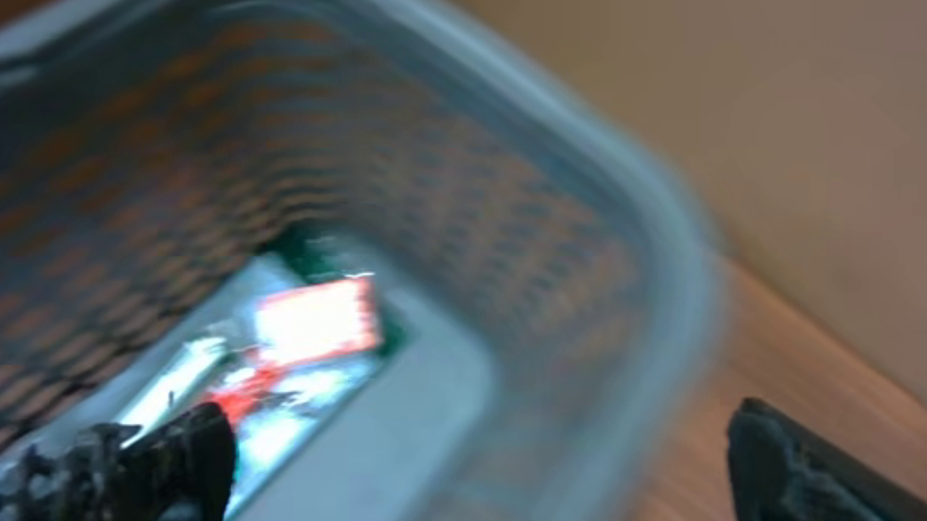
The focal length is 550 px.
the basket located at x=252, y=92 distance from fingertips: 296 mm
